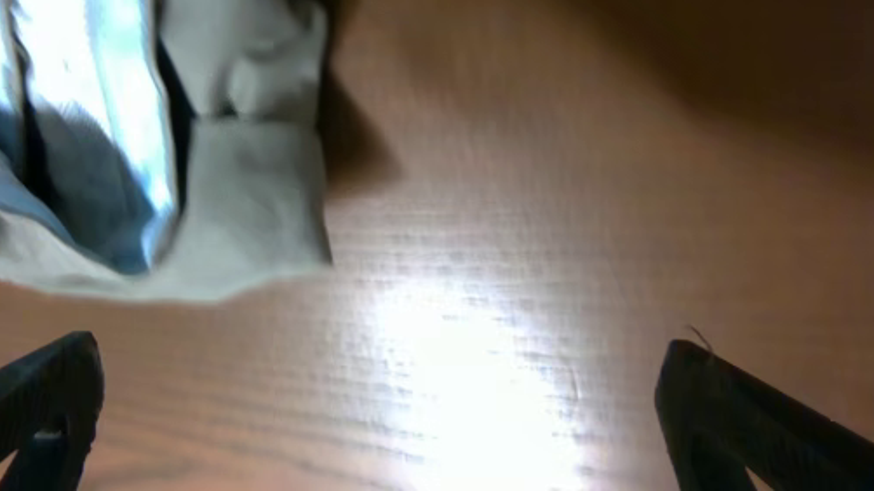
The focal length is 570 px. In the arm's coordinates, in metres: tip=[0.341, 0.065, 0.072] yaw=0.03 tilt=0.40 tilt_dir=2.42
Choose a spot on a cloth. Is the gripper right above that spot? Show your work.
Cloth: at (73, 148)
Spot straight below the gripper: (461, 246)
Offset right in the picture ≈ -0.109 m
Offset up in the picture ≈ 0.030 m
Picture right, in the arm's axes = (cos(yaw), sin(yaw)) = (cos(0.03), sin(0.03)) = (1.000, 0.030)
Picture up, in the arm's axes = (-sin(yaw), cos(yaw)) = (-0.030, 1.000)
Move = offset right · picture right + offset up · picture up = -0.109 · (1.000, 0.030) + 0.030 · (-0.030, 1.000) = (-0.110, 0.027) m
Goal = tip + move = (0.341, 0.065) + (-0.110, 0.027) = (0.231, 0.092) m
Length of the move = √((-0.110)² + 0.027²) = 0.113 m
Lined up (within 0.02 m)? 0.113 ≥ 0.02, so no
